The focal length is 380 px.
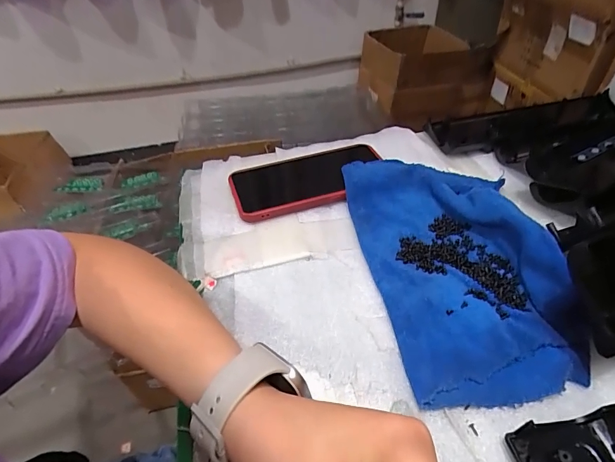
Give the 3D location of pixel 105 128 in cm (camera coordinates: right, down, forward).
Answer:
(-80.2, -40.6, 152.7)

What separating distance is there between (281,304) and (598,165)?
31.1 cm

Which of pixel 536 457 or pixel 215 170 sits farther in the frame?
pixel 215 170

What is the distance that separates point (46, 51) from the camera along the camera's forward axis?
1.316m

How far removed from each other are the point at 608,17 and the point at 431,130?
97.2 cm

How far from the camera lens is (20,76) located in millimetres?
1324

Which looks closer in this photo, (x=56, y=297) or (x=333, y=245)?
(x=56, y=297)

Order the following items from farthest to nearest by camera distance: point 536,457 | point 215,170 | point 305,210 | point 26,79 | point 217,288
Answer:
point 26,79 → point 215,170 → point 305,210 → point 217,288 → point 536,457

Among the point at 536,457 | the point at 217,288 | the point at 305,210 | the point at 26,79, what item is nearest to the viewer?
the point at 536,457

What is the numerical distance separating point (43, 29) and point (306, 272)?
1477 millimetres

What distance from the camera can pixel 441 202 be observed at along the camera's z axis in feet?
1.193

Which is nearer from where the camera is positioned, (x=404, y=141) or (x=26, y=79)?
(x=404, y=141)

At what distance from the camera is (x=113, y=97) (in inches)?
56.62

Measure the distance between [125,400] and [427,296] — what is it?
1016mm

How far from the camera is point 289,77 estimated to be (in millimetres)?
1559

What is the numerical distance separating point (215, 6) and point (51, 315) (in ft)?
4.588

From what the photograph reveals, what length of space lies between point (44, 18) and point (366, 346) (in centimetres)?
154.8

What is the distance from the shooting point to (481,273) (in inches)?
12.02

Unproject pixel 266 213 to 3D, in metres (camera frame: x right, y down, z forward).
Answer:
(-0.038, -0.016, 0.361)

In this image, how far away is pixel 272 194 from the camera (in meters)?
0.427

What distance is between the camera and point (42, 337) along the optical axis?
268 millimetres

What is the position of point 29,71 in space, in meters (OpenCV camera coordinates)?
(-0.958, -0.550, 1.326)

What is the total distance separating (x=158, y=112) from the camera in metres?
1.520
